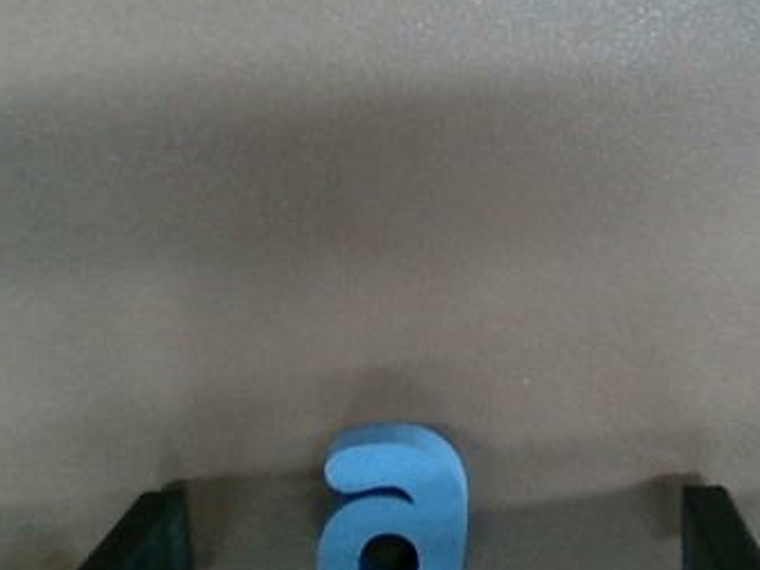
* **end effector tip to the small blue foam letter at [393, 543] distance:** 1.8 cm
